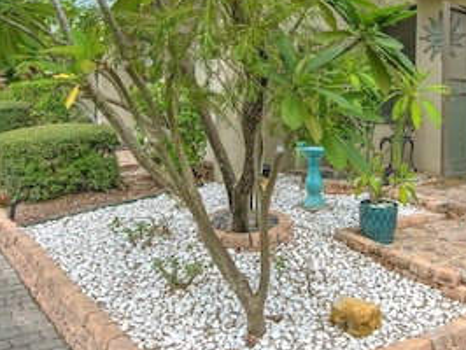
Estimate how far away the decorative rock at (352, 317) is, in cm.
333.8
